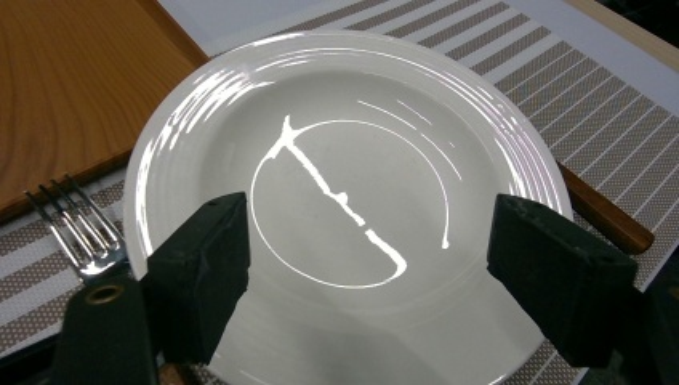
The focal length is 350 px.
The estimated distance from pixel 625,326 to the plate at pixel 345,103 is 18 cm.
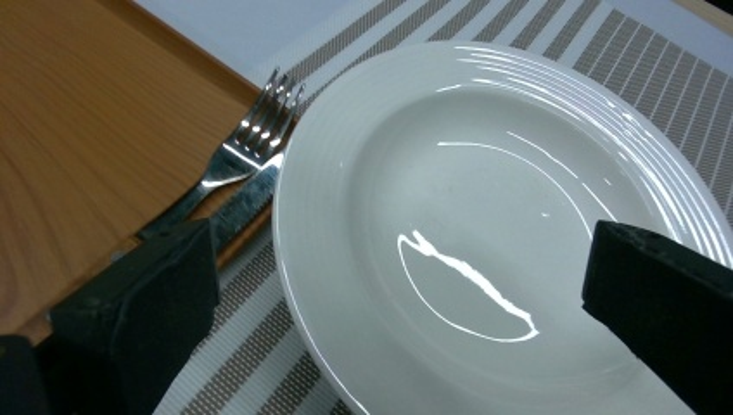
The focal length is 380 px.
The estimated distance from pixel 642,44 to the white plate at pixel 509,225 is 22 cm.
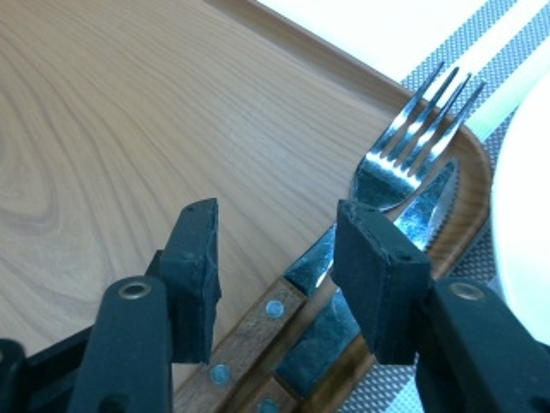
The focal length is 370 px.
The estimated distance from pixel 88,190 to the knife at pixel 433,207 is 14 cm.
